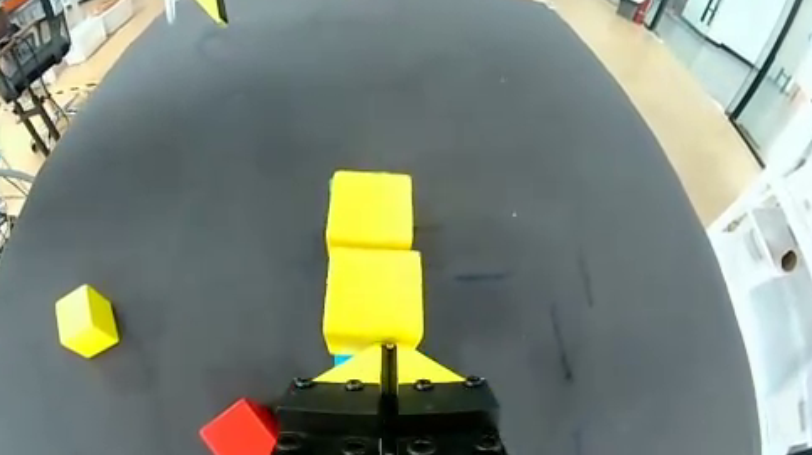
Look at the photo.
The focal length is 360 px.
Operator: In a frame centered on the red cube at pixel (241, 435) with image x pointing right, is the x coordinate of the yellow cube at pixel (370, 203) positive or negative?
Robot: positive
Operator: Reading the picture like a line of English text, which of the red cube at pixel (241, 435) or the yellow cube at pixel (370, 203) would you reach first?
Robot: the red cube
